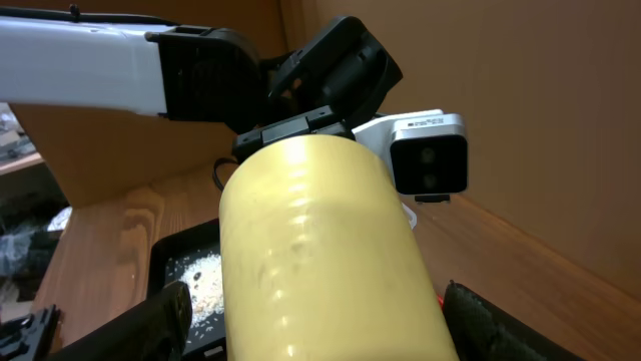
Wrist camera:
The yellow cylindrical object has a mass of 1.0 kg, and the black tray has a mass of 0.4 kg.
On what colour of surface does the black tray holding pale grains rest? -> Brown
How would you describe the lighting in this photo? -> The scene is rather dim, with soft highlights on the glossy yellow object.
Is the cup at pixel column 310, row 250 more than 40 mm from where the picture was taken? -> Yes
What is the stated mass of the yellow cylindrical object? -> 1.0 kg
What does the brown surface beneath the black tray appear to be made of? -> Wood or wood-effect laminate
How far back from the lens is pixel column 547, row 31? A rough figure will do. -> About 372 mm
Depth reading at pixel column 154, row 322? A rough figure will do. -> About 74 mm
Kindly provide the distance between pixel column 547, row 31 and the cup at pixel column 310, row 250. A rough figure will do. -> About 439 mm
